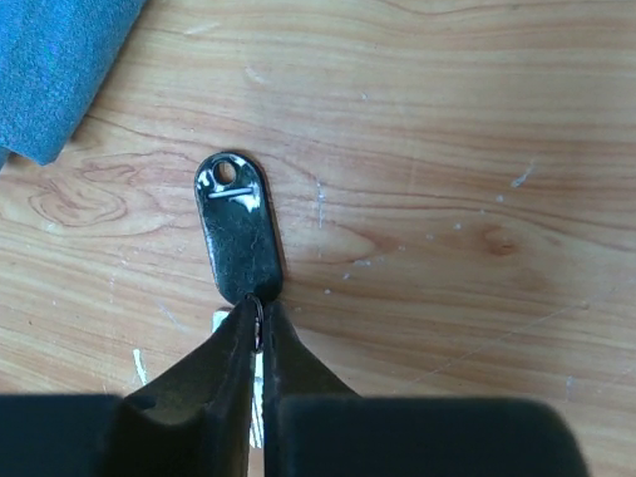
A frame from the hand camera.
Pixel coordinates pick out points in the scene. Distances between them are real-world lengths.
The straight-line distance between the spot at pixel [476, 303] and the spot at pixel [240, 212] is 69 mm.
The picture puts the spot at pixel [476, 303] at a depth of 130 mm.
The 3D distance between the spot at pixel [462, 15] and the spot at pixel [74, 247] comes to 147 mm.
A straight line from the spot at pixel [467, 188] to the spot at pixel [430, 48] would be 34 mm long.
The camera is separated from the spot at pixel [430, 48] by 116 mm.
